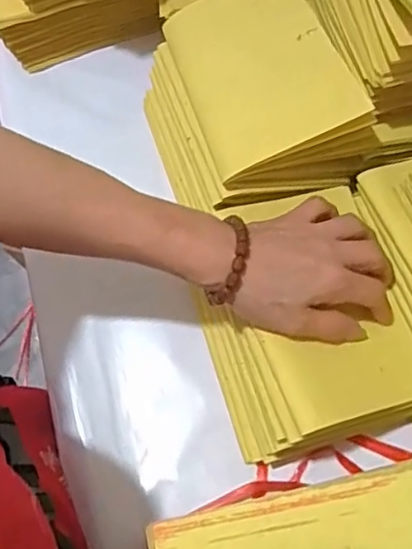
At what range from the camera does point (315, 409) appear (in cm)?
38.0

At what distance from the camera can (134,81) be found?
1.932ft

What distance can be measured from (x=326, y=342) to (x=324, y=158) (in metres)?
0.13

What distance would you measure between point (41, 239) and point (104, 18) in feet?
1.04

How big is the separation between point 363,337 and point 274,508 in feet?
0.45

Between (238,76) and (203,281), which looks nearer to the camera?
(203,281)

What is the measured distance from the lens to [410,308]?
42.8 centimetres

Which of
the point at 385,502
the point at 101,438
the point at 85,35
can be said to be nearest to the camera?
the point at 385,502

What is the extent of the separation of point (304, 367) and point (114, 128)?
32.5 cm

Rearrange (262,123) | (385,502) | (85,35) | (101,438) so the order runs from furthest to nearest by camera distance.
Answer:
1. (85,35)
2. (101,438)
3. (262,123)
4. (385,502)

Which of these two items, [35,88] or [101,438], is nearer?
[101,438]

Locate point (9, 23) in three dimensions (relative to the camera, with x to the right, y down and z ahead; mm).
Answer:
(-186, -237, 523)

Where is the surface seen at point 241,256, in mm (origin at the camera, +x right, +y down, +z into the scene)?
(21, -13, 361)

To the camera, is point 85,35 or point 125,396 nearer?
point 125,396

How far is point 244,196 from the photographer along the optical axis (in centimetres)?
43.4

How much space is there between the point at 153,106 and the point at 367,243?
0.23 m

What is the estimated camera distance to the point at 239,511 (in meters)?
0.33

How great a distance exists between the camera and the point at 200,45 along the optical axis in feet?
1.51

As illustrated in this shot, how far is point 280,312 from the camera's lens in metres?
0.37

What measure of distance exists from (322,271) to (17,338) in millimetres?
1174

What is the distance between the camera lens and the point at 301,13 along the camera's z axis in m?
0.43

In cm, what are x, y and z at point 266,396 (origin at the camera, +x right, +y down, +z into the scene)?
(3.8, 7.6, 40.6)

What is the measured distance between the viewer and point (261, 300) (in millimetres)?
369
